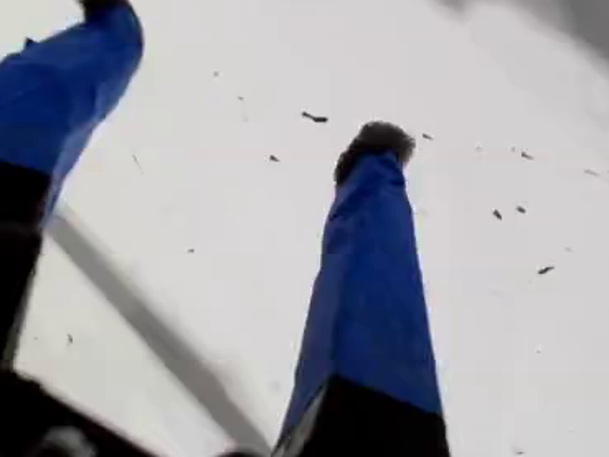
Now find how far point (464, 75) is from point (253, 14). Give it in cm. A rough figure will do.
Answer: roughly 8 cm
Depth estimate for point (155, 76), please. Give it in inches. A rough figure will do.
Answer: roughly 13 in
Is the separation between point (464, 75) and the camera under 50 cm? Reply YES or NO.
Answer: YES
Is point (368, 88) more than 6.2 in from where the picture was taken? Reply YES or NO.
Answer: YES
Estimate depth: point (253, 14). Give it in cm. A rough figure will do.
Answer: roughly 27 cm
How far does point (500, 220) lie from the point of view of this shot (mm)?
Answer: roughly 260 mm
